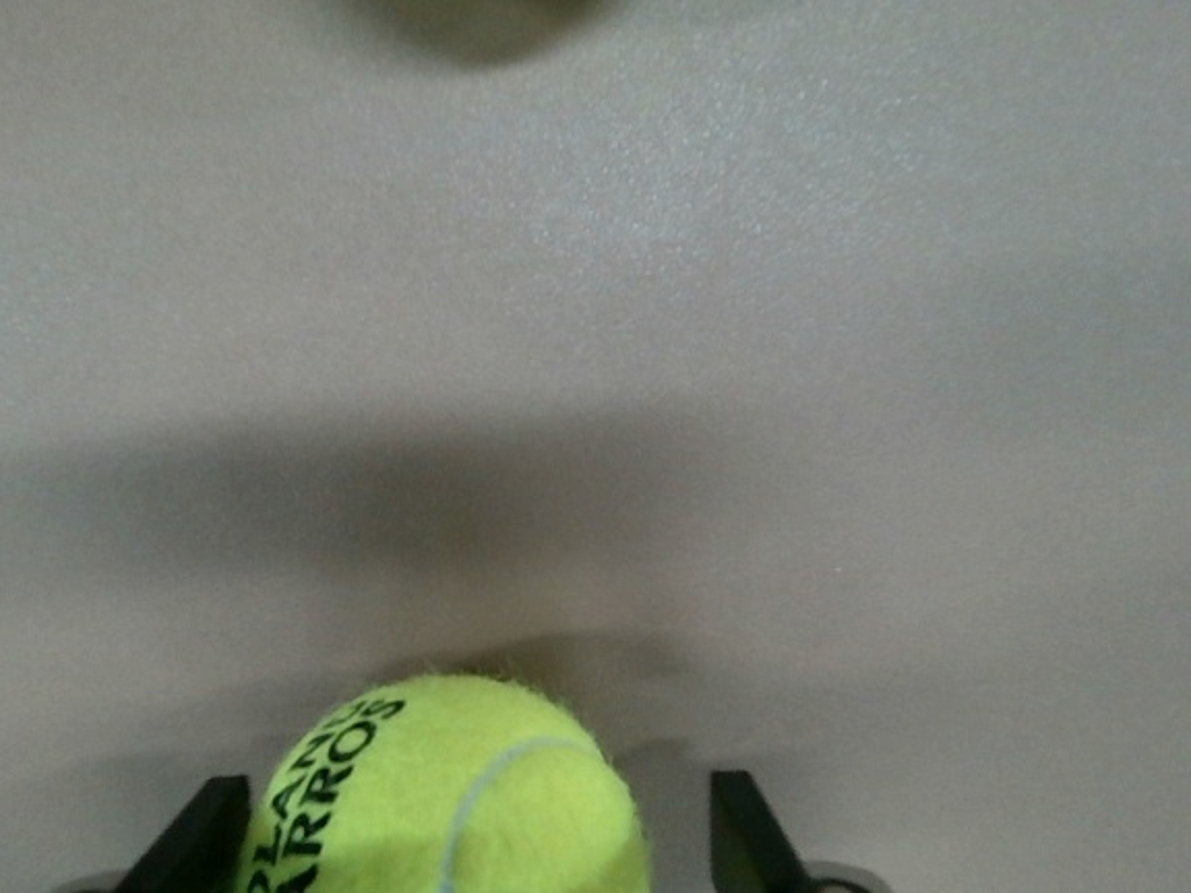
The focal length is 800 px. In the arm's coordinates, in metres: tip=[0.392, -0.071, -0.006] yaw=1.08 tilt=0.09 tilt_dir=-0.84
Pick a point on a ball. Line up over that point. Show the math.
Ball: pixel (449, 848)
Where the gripper would land: (482, 782)
Gap right in the image ≈ 0.000 m
Gap up in the image ≈ 0.019 m, after correcting for the viewing angle (in raw pixels, the point is below the landing spot)
Image right, in the arm's axes = (cos(yaw), sin(yaw)) = (cos(1.08), sin(1.08)) = (0.471, 0.882)
Image up, in the arm's axes = (-sin(yaw), cos(yaw)) = (-0.882, 0.471)
Move = gap right × image right + gap up × image up = 0.000 × (0.471, 0.882) + 0.019 × (-0.882, 0.471) = (-0.017, 0.009) m
Goal = tip + move = (0.392, -0.071) + (-0.017, 0.009) = (0.375, -0.062) m
Distance to move = √((-0.017)² + 0.009²) = 0.019 m
Lined up before moving (within 0.02 m)? 0.019 < 0.02, so yes
